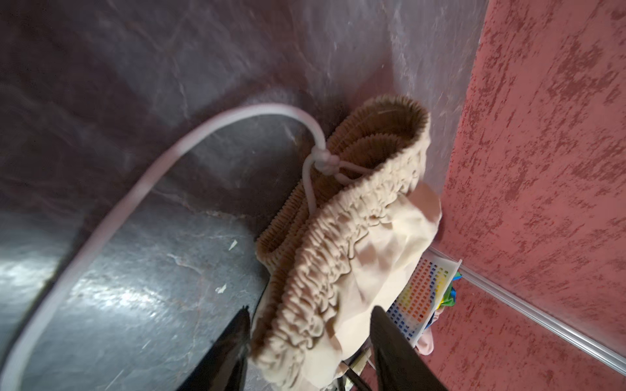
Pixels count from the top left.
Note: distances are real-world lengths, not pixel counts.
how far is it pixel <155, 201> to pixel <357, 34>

13.1 cm

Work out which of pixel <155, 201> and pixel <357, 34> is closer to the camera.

Pixel <155, 201>

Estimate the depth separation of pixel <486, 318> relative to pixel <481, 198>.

24.7 cm

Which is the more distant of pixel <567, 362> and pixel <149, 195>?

Pixel <567, 362>

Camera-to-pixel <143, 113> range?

7.1 cm

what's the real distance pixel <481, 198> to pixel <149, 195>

65.6 cm

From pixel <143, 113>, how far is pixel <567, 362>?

115.2 cm

